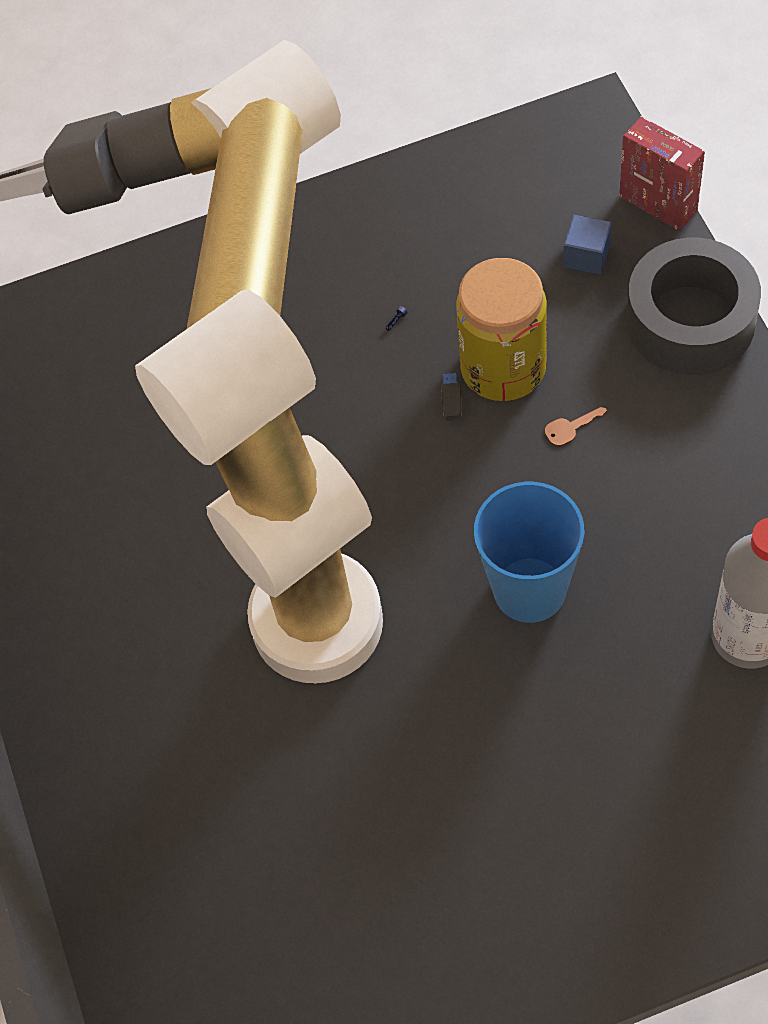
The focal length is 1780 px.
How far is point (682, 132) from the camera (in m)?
2.686
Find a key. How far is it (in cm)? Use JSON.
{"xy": [569, 428], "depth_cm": 155.5}
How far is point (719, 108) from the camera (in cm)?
270.2
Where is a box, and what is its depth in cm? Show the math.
Pixel: (661, 173)
Opposite edges: (622, 152), (699, 194)
Apparent span = √((699 − 622)² + (194 − 152)²) = 88 px
True span ≈ 8.1 cm
Depth = focal length × true span / apparent span = 1780 × 8.1 / 88 = 163.8 cm
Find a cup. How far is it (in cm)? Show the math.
Pixel: (529, 547)
Opposite edges: (474, 533), (574, 565)
Apparent span = √((574 − 474)² + (565 − 533)²) = 105 px
True span ≈ 8.3 cm
Depth = focal length × true span / apparent span = 1780 × 8.3 / 105 = 140.7 cm
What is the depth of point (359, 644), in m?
1.439
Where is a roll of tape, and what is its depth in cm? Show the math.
Pixel: (699, 272)
Opposite edges: (694, 238), (694, 374)
Apparent span = 374 − 238 = 136 px
True span ≈ 12.3 cm
Depth = focal length × true span / apparent span = 1780 × 12.3 / 136 = 161.0 cm
